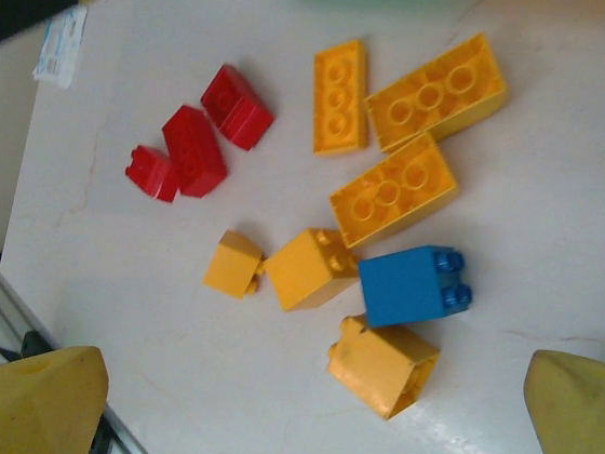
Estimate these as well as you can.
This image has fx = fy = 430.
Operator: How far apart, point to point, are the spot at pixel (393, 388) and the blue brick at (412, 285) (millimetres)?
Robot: ~47 millimeters
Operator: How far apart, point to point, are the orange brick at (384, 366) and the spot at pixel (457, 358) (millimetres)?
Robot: ~39 millimeters
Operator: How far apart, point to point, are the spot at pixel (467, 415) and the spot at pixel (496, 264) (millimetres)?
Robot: ~73 millimeters
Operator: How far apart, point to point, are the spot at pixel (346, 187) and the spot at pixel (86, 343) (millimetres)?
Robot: ~344 millimeters
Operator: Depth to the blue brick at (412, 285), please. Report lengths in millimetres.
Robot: ~189 millimeters
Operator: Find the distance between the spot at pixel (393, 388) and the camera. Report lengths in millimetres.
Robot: ~191 millimeters
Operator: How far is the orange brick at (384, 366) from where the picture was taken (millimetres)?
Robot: ~195 millimeters
